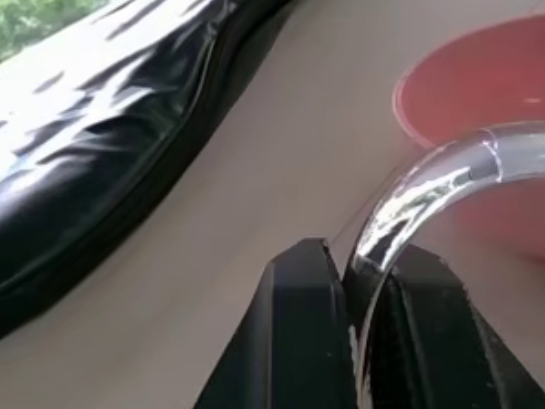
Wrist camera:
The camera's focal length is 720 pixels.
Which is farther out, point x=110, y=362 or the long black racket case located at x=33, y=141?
The long black racket case located at x=33, y=141.
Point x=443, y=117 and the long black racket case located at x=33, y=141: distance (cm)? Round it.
19 cm.
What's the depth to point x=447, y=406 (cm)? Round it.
6 cm.
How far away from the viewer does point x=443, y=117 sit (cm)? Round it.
29 cm.
